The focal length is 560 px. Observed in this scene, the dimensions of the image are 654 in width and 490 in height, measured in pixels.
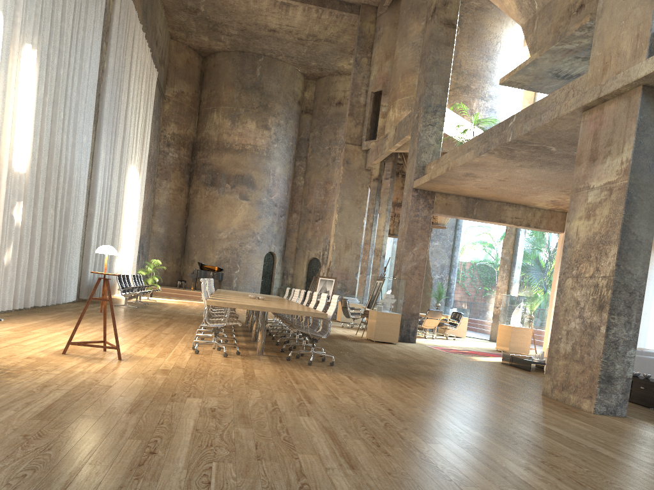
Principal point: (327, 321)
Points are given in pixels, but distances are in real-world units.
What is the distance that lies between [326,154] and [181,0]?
9.11 metres

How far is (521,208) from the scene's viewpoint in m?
14.5

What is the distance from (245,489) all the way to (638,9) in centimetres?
720

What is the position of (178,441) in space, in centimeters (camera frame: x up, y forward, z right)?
(-77, 358, -95)

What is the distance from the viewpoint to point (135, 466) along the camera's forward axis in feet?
10.0

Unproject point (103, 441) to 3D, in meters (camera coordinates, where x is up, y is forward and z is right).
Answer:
(-0.73, 3.41, -1.36)

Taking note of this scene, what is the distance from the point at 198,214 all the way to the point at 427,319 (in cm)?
1474

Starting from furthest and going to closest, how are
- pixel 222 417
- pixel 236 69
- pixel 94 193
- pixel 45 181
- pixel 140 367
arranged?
pixel 236 69, pixel 94 193, pixel 45 181, pixel 140 367, pixel 222 417

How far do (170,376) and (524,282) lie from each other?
1385 inches

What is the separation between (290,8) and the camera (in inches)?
842

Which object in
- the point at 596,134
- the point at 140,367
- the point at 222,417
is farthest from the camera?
the point at 596,134

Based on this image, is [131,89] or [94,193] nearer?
[94,193]

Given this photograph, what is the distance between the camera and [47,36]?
9821mm

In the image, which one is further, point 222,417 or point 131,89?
point 131,89

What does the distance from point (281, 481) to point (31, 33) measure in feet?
30.7

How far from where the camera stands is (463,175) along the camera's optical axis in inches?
469

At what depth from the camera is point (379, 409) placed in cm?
539

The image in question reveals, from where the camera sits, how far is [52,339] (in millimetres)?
7321

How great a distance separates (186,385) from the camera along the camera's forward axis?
5.40 meters

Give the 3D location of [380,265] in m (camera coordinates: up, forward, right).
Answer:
(1.98, 20.19, 1.92)

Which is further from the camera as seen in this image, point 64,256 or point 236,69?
point 236,69

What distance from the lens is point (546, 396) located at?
7.63m

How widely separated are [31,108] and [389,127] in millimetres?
11578
